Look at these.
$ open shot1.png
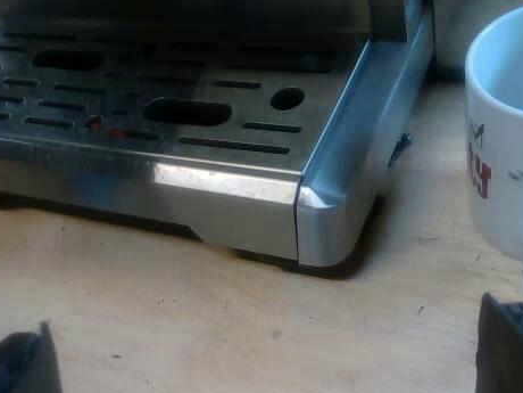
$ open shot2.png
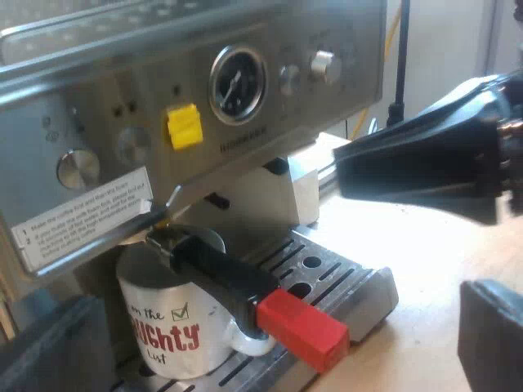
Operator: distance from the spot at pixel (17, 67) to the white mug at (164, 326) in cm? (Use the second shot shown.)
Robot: About 21.4 centimetres
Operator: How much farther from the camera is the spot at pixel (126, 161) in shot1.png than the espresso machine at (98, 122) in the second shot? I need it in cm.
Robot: 14.9 centimetres
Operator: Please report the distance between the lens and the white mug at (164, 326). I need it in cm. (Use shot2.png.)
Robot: About 35.6 centimetres
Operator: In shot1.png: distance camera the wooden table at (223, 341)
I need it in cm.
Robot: About 35.5 centimetres
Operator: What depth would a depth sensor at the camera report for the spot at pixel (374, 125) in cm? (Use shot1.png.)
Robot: About 36.0 centimetres
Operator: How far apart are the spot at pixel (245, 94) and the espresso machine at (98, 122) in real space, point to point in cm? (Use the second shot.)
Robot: About 9.3 centimetres
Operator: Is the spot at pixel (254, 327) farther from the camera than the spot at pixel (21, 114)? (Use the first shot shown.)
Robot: No
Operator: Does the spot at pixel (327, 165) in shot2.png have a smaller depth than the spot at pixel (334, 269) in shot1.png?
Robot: No
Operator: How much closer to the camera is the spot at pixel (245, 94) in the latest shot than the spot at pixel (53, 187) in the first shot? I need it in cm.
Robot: 11.1 centimetres
